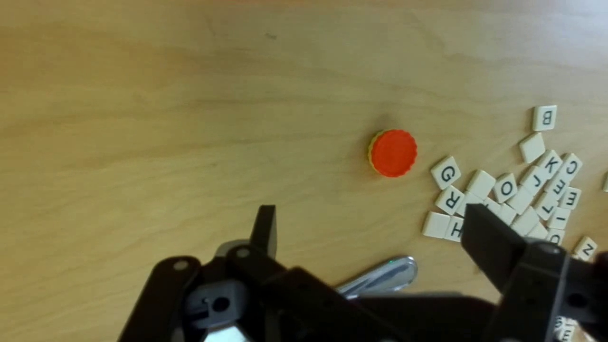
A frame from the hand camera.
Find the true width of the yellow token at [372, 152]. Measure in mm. 34 mm
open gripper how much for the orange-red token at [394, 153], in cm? 3 cm
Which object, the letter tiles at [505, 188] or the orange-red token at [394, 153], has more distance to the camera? the letter tiles
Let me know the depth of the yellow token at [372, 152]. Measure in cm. 23 cm
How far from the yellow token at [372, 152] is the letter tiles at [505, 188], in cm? 13 cm
